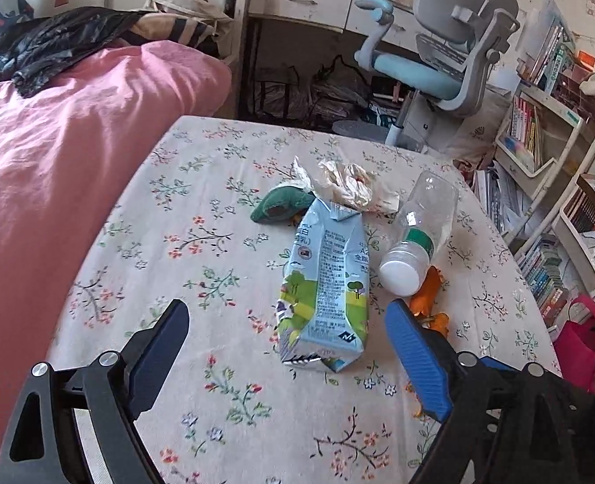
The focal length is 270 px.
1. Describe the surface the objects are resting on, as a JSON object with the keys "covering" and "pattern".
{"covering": "white cloth", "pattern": "floral"}
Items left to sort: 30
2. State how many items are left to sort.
30 items
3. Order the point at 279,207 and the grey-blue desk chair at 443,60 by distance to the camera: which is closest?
The point at 279,207
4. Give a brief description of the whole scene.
A light blue carton, a clear bottle with a white cap, a crumpled whitish wrapper and a few green and orange items lie on a table with a flowered cloth. Two dark gripper fingers reach in from the bottom of the view. Behind the table are a pink-covered bed, a desk chair and shelves of books.
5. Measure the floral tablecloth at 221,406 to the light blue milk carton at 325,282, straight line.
About 0.109 m
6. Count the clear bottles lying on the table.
There is one clear bottle on the table.
